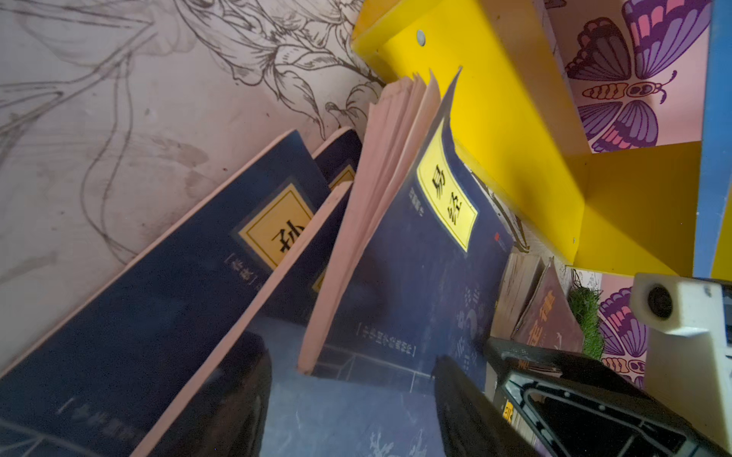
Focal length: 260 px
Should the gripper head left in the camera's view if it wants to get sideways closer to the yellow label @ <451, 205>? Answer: No.
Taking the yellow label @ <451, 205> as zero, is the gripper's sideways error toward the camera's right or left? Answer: Left.
